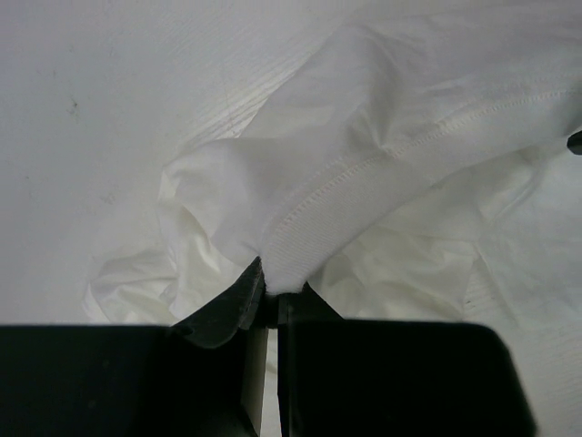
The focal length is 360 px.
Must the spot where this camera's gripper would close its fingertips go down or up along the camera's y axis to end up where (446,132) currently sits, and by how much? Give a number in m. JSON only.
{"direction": "up", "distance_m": 0.061}

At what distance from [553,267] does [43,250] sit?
432mm

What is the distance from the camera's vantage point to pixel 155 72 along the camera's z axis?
281 millimetres

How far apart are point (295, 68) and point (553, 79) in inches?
5.95

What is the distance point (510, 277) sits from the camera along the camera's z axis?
9.00 inches

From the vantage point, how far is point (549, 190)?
214 mm

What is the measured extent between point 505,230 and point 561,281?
4.6 cm

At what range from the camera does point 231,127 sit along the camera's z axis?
10.60 inches

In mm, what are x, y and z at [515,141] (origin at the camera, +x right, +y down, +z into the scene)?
(112, -41, 173)

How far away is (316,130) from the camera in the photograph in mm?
204

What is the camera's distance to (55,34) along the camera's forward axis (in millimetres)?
305

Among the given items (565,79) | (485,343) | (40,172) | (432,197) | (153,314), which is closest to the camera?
(485,343)

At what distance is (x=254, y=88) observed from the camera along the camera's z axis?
0.851 ft

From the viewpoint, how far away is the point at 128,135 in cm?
29.9

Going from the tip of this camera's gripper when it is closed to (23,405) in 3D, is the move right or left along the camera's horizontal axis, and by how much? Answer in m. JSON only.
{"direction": "left", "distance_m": 0.017}

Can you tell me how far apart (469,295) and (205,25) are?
26.9 cm

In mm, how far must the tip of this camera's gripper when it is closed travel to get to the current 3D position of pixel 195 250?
107

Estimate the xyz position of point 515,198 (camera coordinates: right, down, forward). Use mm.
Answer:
(140, -15, 217)

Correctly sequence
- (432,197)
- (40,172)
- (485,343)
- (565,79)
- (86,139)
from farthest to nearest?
(40,172) > (86,139) > (432,197) > (565,79) > (485,343)

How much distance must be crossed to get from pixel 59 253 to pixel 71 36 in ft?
0.650

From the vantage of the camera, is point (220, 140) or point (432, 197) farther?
point (220, 140)

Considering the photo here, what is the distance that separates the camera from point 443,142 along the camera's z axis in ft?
0.562

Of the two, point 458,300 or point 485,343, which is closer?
point 485,343

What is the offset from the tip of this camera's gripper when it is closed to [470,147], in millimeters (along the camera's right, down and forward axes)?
(95, -54, 23)

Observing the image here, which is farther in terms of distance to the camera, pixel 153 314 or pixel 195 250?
pixel 153 314

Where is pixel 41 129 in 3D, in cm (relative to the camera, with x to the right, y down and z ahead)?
(-22.9, -8.8, 32.7)
